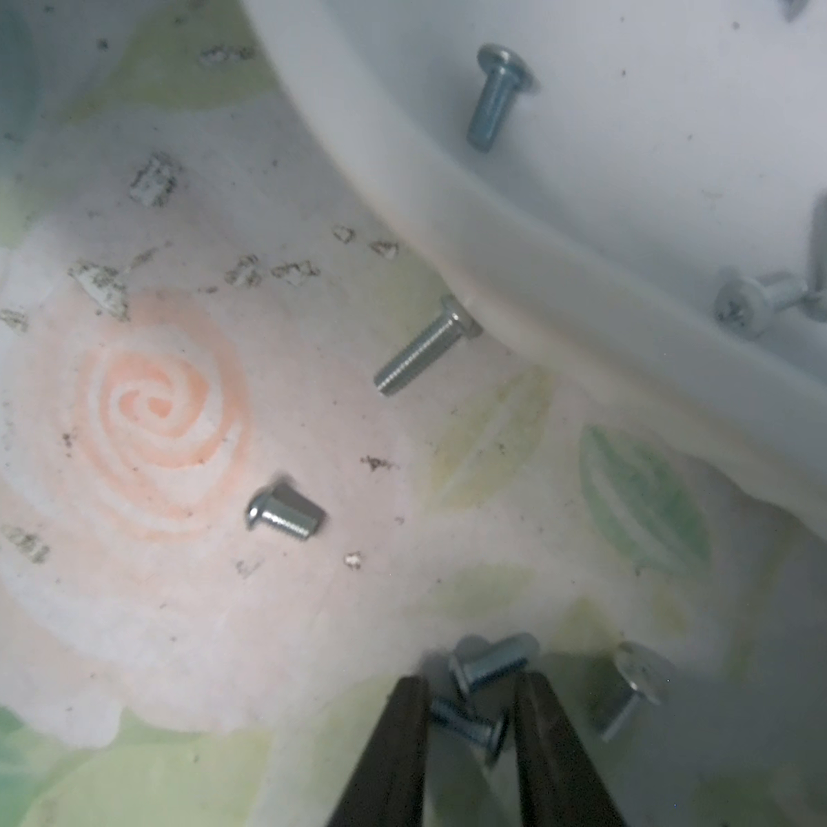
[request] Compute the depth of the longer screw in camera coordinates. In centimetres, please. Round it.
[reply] 10 cm
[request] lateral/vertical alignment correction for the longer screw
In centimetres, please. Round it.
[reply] 1 cm left, 6 cm up
